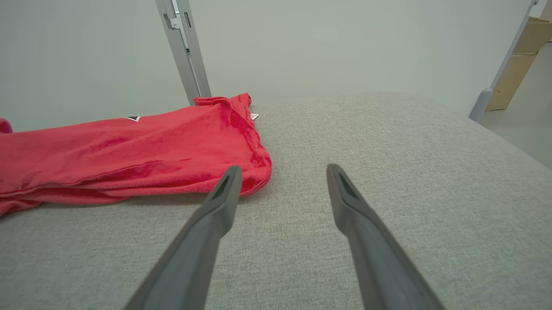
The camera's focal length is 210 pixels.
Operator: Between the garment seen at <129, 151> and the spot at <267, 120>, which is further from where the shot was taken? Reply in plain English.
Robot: The spot at <267, 120>, by depth.
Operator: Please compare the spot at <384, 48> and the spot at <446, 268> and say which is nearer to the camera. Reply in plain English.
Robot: Pretty sure it's the spot at <446, 268>.
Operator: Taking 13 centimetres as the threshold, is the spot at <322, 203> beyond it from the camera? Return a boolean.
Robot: true
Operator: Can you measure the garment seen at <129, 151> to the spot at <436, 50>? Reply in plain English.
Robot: Straight line: 81.8 centimetres.
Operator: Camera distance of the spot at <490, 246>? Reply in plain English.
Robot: Close to 15.4 centimetres.
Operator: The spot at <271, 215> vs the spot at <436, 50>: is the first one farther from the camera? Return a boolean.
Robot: false
